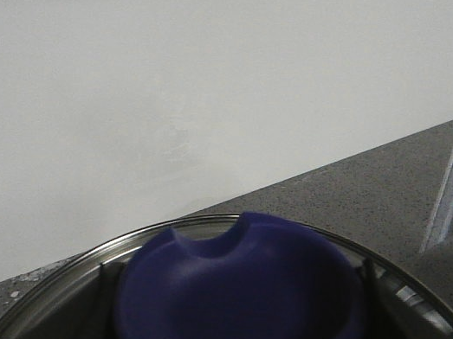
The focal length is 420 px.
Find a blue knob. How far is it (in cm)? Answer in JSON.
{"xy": [251, 312], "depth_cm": 9.1}
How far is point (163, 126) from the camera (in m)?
0.399
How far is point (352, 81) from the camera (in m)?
0.512
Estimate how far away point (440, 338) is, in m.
0.074
